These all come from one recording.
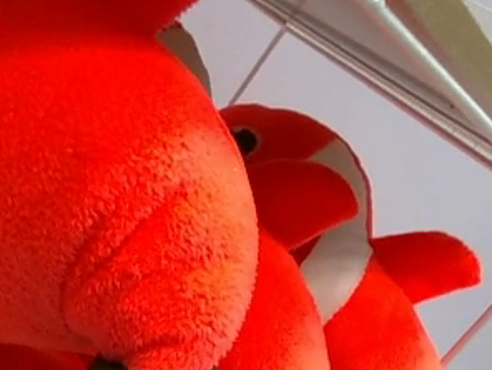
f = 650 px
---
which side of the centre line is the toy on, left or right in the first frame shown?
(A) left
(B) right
B
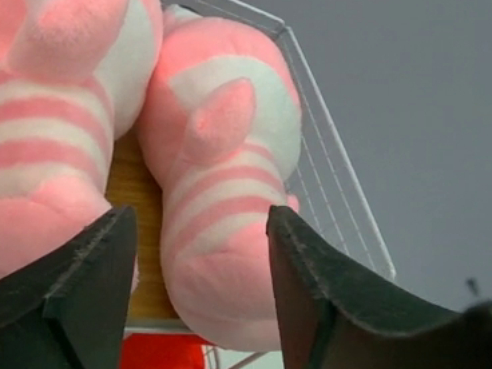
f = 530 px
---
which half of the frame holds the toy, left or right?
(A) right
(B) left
B
